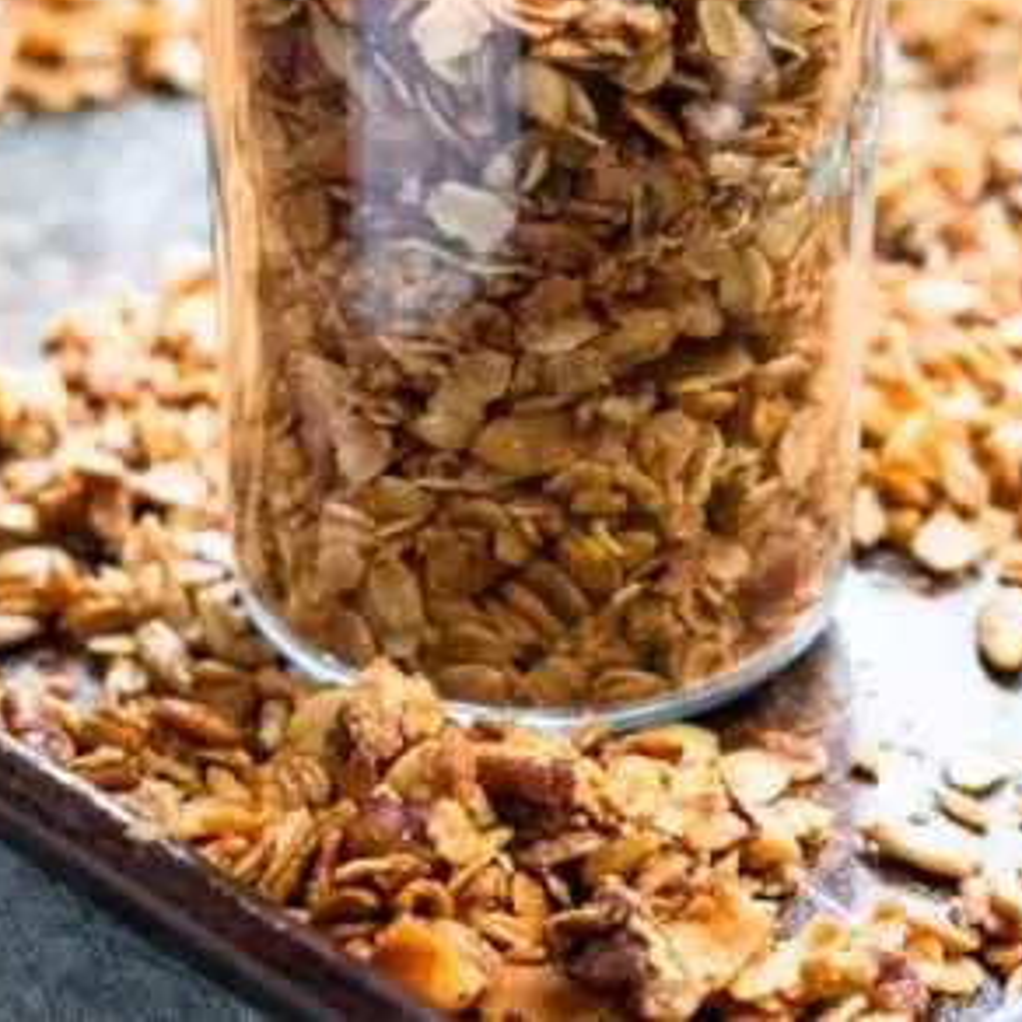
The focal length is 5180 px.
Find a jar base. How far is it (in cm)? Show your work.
Position in the image: (575, 719)
Edges: (281, 656), (799, 656)
Size in pixels = 799 − 281 = 518 px
True size ≈ 6.8 cm
Distance from the camera = focal length × true size ÷ size in pixels = 5180 × 6.8 ÷ 518 = 68.0 cm
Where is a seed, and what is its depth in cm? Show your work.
Position in the image: (922, 848)
Edges: (862, 824), (978, 869)
Size in pixels = √((978 − 862)² + (869 − 824)²) = 124 px
True size ≈ 1.6 cm
Distance from the camera = focal length × true size ÷ size in pixels = 5180 × 1.6 ÷ 124 = 66.8 cm
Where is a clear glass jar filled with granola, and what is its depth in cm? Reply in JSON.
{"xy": [540, 54], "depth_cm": 62.5}
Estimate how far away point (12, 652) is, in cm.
69.3
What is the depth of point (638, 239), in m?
0.64
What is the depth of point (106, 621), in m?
0.69
